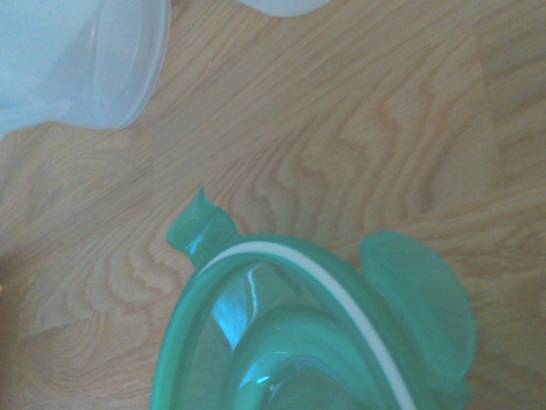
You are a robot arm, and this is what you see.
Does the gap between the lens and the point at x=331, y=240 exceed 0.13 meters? Yes
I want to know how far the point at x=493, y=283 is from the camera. From where the picture was taken, the point at x=493, y=283 is about 0.136 meters away.
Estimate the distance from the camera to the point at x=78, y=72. The camera sees the point at x=78, y=72 at a depth of 0.281 meters.
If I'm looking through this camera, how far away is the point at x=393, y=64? The distance between the lens and the point at x=393, y=64 is 0.168 meters.
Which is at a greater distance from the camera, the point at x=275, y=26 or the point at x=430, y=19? Between the point at x=275, y=26 and the point at x=430, y=19, the one lying at greater depth is the point at x=275, y=26.
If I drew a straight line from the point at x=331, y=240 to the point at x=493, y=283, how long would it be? The straight-line distance between the point at x=331, y=240 and the point at x=493, y=283 is 0.059 meters.
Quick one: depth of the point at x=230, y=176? The depth at the point at x=230, y=176 is 0.232 meters.
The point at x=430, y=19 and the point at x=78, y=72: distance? The segment joining the point at x=430, y=19 and the point at x=78, y=72 has a length of 0.196 meters.
